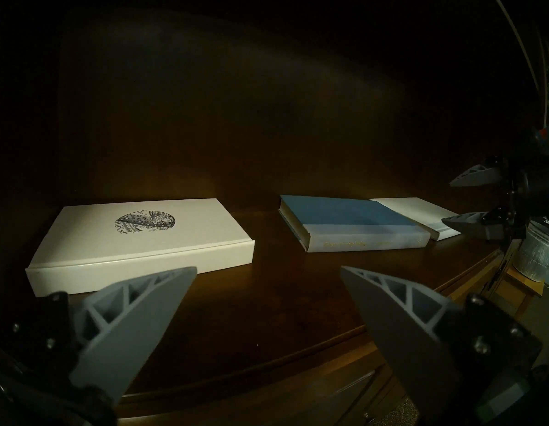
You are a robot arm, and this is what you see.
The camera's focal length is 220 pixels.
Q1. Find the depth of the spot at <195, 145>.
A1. 34.1 centimeters

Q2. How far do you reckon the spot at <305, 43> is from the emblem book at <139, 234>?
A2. 39.3 centimeters

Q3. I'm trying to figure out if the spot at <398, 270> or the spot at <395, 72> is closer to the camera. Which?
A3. The spot at <398, 270>

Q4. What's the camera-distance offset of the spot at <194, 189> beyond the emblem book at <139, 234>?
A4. 12.7 centimeters

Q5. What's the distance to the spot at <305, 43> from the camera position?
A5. 34.7 centimeters

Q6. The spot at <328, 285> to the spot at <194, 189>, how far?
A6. 25.9 centimeters

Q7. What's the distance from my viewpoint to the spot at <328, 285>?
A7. 26.3 centimeters

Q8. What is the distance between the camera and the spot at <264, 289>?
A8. 24.1 centimeters

